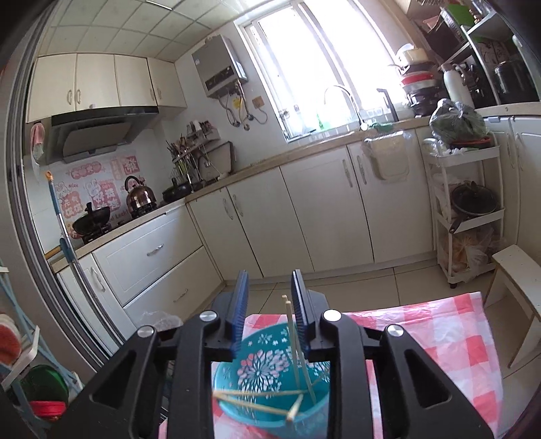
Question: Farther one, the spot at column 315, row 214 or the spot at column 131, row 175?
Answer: The spot at column 131, row 175 sits farther back.

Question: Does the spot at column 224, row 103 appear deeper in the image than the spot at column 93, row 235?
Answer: Yes.

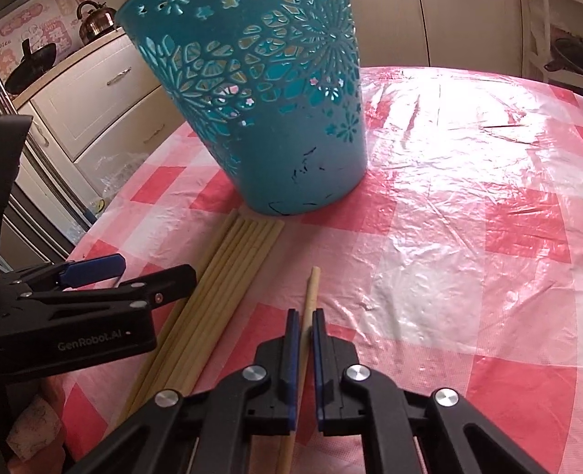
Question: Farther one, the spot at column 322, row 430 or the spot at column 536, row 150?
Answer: The spot at column 536, row 150 sits farther back.

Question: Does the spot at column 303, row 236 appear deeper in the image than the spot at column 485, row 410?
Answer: Yes.

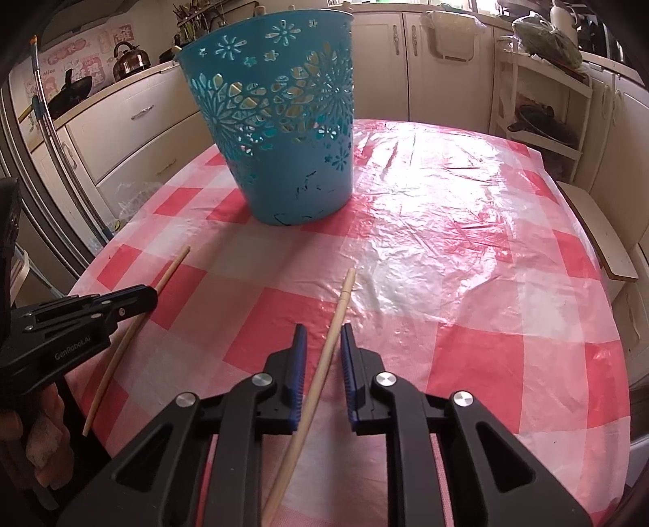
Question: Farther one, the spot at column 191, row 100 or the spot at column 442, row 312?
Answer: The spot at column 191, row 100 sits farther back.

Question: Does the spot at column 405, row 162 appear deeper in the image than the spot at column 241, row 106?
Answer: Yes.

